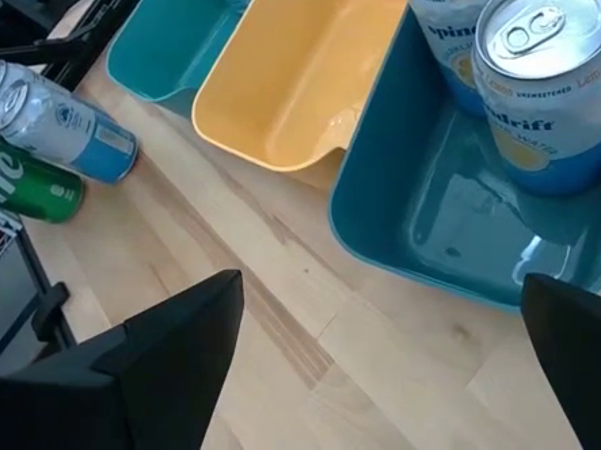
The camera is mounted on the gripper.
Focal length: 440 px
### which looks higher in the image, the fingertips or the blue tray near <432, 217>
the blue tray near <432, 217>

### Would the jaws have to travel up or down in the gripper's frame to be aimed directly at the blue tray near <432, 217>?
down

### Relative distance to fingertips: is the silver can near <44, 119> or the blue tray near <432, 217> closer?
blue tray

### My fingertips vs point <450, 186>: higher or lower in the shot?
lower

